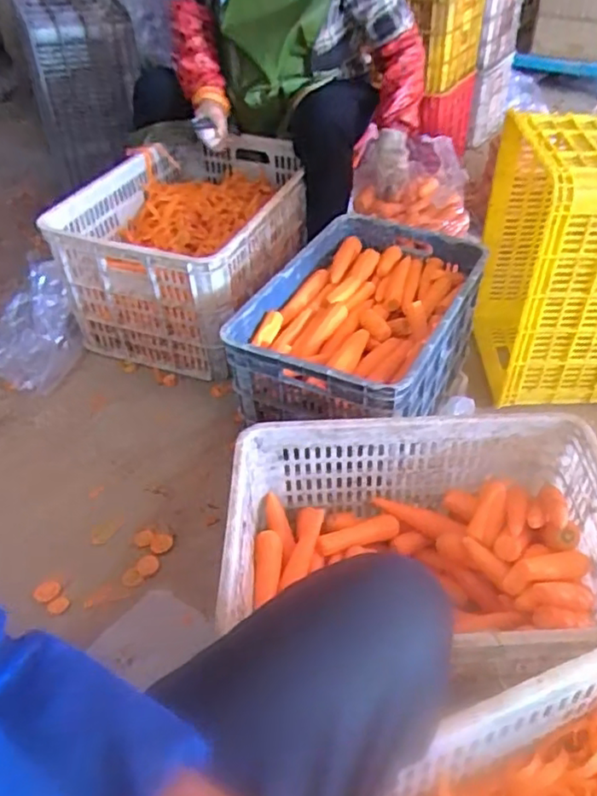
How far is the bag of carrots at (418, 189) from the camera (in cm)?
155.2
